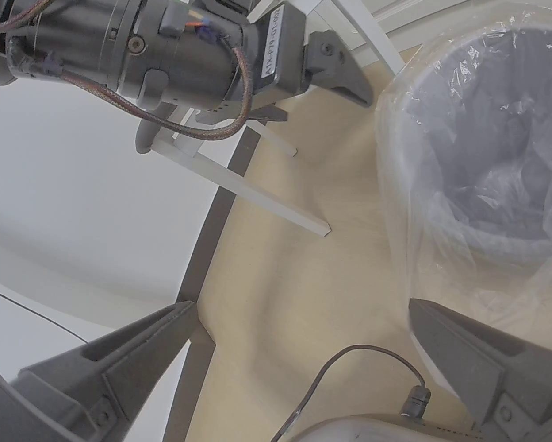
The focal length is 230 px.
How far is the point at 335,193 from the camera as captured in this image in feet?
1.877

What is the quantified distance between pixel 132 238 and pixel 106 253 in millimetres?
124

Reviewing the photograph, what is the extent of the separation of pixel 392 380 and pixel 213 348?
65.0 cm

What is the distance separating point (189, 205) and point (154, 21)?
96.9 cm

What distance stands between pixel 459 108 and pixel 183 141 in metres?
0.370

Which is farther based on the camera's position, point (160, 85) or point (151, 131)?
point (151, 131)

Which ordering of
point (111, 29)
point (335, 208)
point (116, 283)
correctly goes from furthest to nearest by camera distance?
point (116, 283) → point (335, 208) → point (111, 29)

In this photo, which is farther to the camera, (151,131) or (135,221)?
(135,221)

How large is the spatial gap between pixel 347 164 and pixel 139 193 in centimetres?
80.6

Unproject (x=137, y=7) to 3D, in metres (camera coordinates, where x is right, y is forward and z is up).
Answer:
(-0.064, 0.066, 0.089)

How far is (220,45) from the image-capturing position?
0.092 meters

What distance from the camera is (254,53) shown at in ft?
0.322

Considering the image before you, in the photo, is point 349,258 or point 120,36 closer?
point 120,36

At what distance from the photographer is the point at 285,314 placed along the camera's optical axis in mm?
563

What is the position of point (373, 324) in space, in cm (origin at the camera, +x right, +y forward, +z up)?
(17.2, 37.8, -19.0)

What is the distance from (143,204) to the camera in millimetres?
885

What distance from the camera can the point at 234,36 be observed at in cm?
9.2

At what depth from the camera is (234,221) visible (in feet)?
3.266

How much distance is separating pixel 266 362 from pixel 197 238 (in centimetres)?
63.6

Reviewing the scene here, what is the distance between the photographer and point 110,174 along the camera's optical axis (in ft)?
2.602

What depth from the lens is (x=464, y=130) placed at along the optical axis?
0.650ft

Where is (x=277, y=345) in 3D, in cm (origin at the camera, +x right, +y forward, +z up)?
(-0.1, 54.6, -31.2)

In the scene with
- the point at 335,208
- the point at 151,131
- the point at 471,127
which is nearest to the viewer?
the point at 471,127
